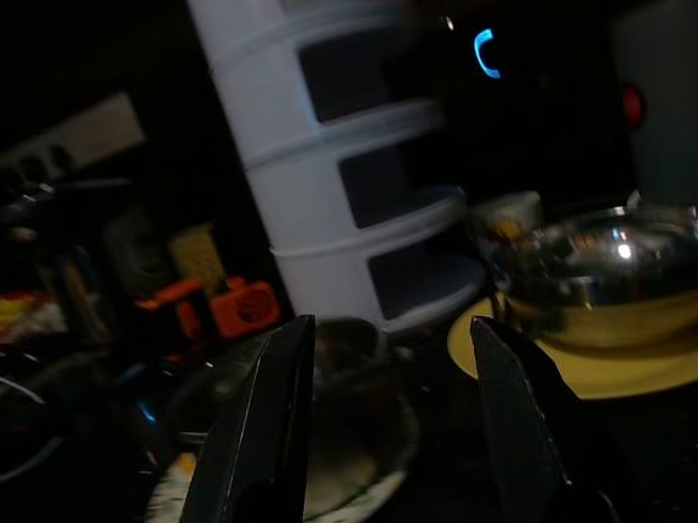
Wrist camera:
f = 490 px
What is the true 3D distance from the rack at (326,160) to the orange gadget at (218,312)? About 0.29 m, straight-line.
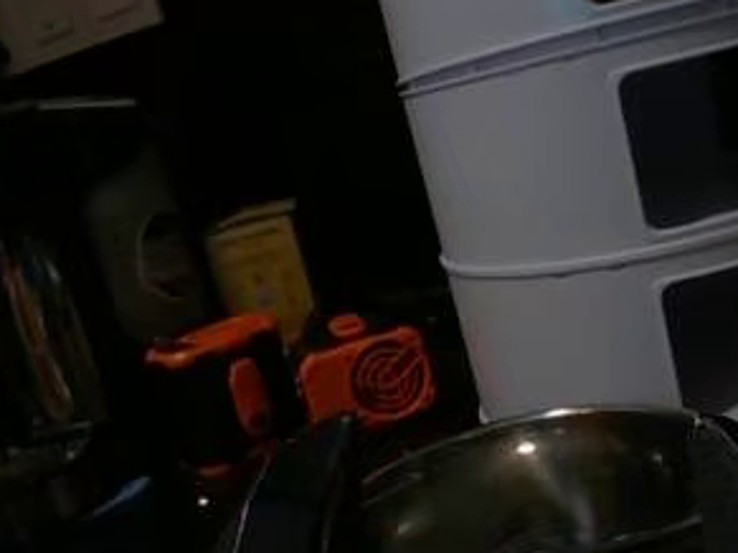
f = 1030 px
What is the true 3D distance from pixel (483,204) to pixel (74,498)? About 0.33 m, straight-line.
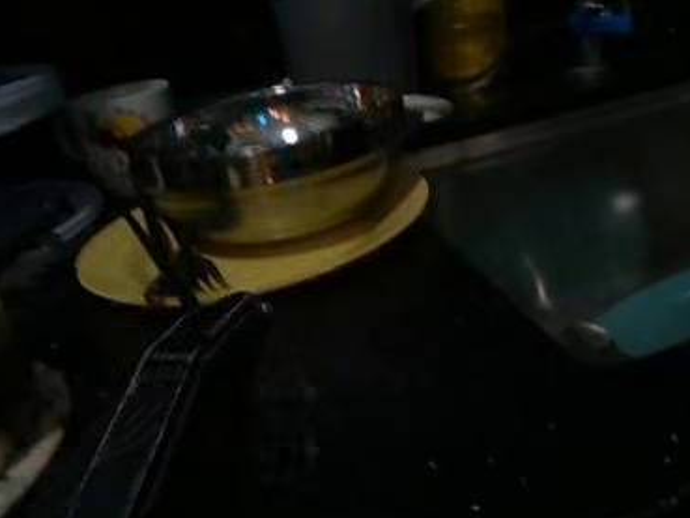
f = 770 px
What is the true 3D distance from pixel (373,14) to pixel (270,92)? About 0.12 m, straight-line.
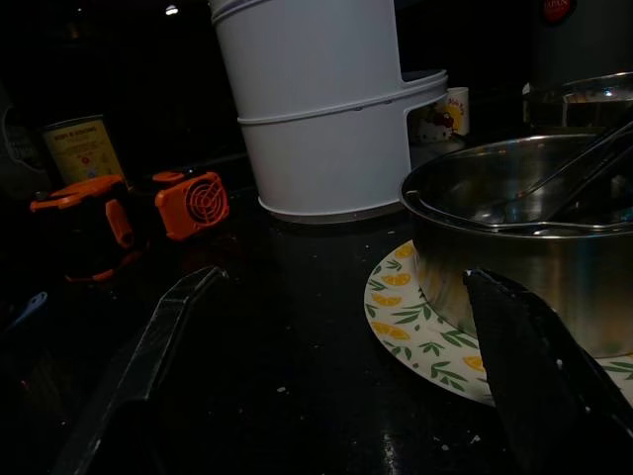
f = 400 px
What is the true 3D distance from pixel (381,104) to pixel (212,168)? About 0.30 m, straight-line.
